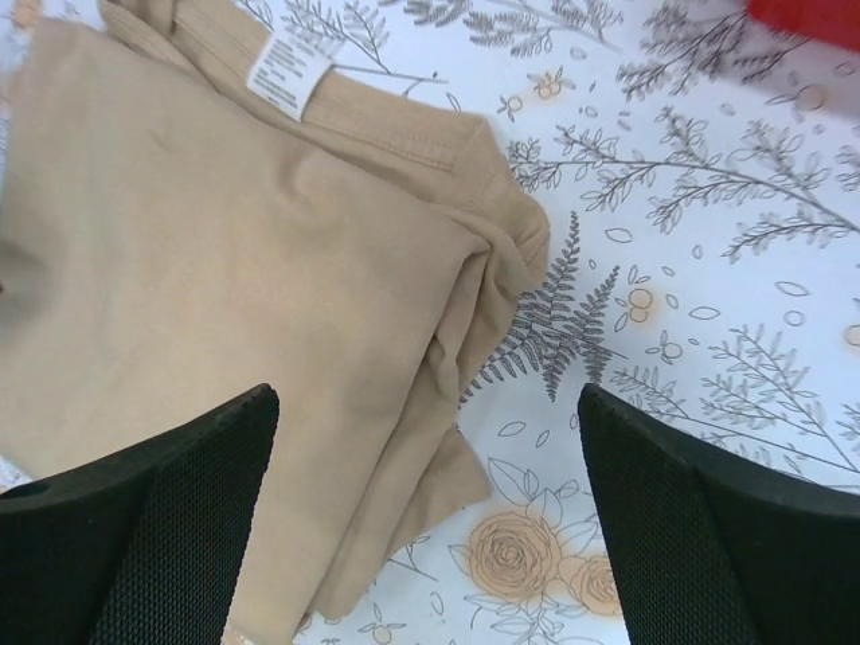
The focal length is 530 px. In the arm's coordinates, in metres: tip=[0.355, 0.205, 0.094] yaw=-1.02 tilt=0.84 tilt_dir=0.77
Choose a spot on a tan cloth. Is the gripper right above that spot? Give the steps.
Tan cloth: pixel (204, 247)
Spot straight below the gripper: (468, 365)
Gap right in the image ~ -0.110 m
Gap up in the image ~ 0.049 m
Image right, in the arm's axes = (cos(yaw), sin(yaw)) = (cos(-1.02), sin(-1.02)) = (0.523, -0.852)
Image up, in the arm's axes = (-sin(yaw), cos(yaw)) = (0.852, 0.523)
Move = gap right * image right + gap up * image up = -0.110 * (0.523, -0.852) + 0.049 * (0.852, 0.523) = (-0.016, 0.119) m
Goal = tip + move = (0.355, 0.205) + (-0.016, 0.119) = (0.339, 0.324) m
Length of the move = sqrt((-0.016)**2 + 0.119**2) = 0.120 m
Lined up (within 0.02 m)? 0.120 >= 0.02, so no
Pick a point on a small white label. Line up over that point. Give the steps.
Small white label: pixel (285, 74)
Spot straight below the gripper: (468, 365)
Gap right in the image ~ -0.082 m
Gap up in the image ~ 0.125 m
Image right, in the arm's axes = (cos(yaw), sin(yaw)) = (cos(-1.02), sin(-1.02)) = (0.523, -0.852)
Image up, in the arm's axes = (-sin(yaw), cos(yaw)) = (0.852, 0.523)
Move = gap right * image right + gap up * image up = -0.082 * (0.523, -0.852) + 0.125 * (0.852, 0.523) = (0.064, 0.135) m
Goal = tip + move = (0.355, 0.205) + (0.064, 0.135) = (0.419, 0.340) m
Length of the move = sqrt(0.064**2 + 0.135**2) = 0.149 m
Lined up already (within 0.02 m)? 0.149 >= 0.02, so no
